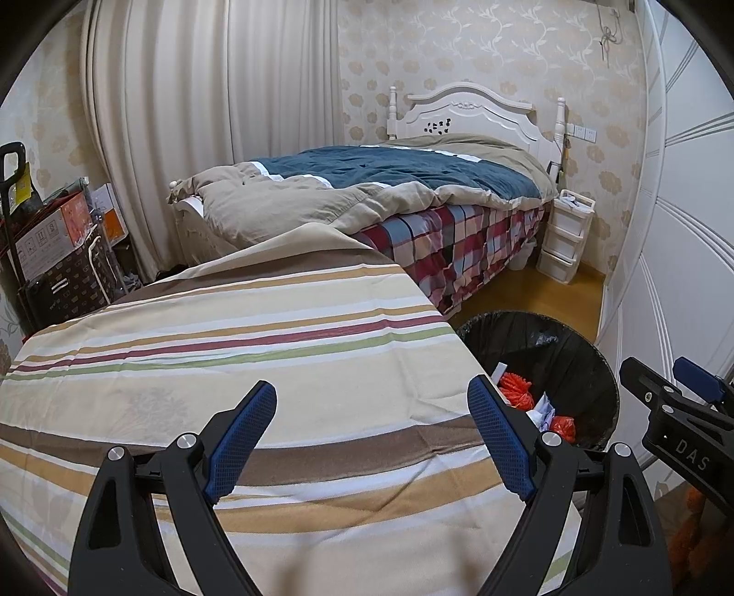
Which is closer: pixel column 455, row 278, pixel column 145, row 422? pixel column 145, row 422
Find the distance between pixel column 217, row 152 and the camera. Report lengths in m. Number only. 1.51
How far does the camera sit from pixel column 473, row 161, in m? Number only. 1.36
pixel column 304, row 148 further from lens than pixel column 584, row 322 Yes.
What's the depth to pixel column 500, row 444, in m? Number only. 0.08
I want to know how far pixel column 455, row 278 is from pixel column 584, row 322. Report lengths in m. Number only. 1.03
